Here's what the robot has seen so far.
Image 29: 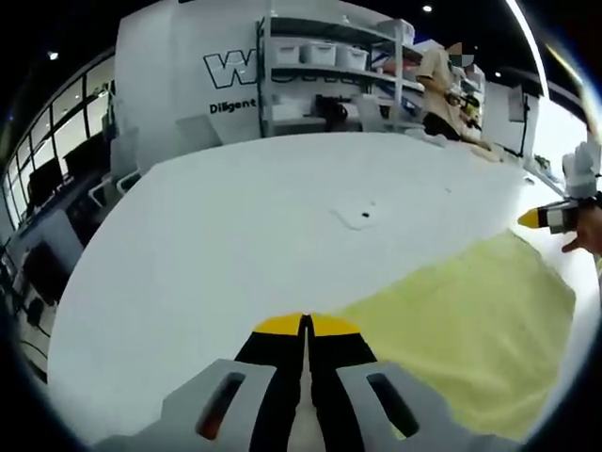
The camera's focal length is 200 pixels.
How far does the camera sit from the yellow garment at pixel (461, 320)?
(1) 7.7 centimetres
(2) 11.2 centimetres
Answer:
2
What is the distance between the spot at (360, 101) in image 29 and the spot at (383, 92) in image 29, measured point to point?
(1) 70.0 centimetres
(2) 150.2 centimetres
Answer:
2
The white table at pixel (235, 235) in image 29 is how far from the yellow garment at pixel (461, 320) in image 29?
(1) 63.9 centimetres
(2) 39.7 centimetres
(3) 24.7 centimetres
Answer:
3
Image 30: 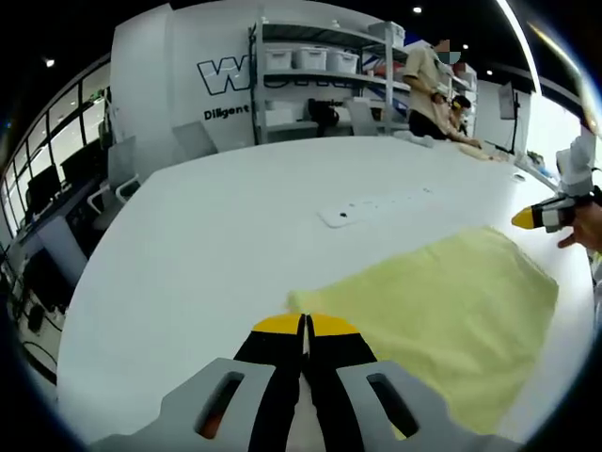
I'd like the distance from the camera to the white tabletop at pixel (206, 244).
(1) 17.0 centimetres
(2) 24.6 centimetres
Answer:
2
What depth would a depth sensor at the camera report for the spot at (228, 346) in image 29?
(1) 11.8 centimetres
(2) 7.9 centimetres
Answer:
1
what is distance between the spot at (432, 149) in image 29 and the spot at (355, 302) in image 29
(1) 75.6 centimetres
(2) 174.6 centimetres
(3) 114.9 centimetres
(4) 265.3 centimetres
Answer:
1
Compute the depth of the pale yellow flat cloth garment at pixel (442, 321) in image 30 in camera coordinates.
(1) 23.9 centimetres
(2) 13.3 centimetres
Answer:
2
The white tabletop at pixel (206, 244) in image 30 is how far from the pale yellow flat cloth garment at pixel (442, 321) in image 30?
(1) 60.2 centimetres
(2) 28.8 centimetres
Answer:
2
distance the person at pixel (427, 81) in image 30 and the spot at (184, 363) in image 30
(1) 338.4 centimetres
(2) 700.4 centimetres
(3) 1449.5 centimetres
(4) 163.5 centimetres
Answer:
4
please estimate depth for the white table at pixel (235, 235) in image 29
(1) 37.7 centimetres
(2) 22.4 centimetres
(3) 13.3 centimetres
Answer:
2
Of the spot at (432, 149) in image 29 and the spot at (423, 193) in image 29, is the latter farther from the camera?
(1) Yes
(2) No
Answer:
2
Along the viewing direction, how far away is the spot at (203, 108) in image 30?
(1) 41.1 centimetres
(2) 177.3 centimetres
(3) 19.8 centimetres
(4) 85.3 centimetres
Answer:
2
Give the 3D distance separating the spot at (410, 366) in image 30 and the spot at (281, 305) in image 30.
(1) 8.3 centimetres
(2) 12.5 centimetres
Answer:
2
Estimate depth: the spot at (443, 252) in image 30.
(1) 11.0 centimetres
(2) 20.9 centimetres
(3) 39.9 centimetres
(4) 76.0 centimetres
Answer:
2
